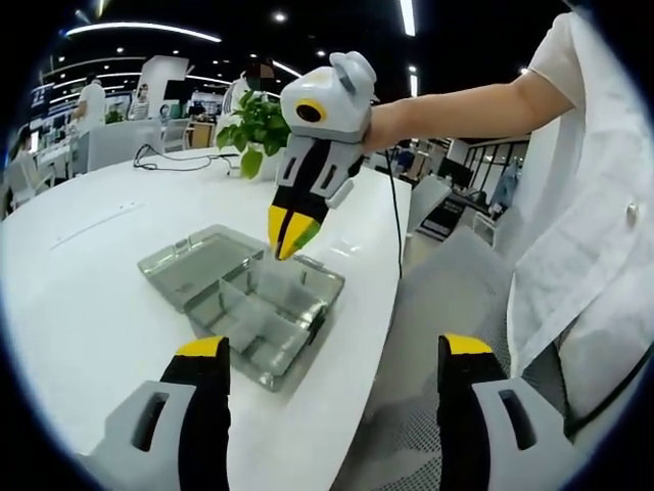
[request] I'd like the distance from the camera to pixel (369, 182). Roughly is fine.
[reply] About 119 centimeters from the camera.
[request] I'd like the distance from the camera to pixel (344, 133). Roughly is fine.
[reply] About 18 centimeters from the camera.
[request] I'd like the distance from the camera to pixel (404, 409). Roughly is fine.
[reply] About 16 centimeters from the camera.
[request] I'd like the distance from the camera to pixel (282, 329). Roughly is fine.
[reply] About 20 centimeters from the camera.
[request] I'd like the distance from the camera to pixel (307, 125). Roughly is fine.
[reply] About 18 centimeters from the camera.
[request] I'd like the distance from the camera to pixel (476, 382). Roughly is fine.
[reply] About 6 centimeters from the camera.
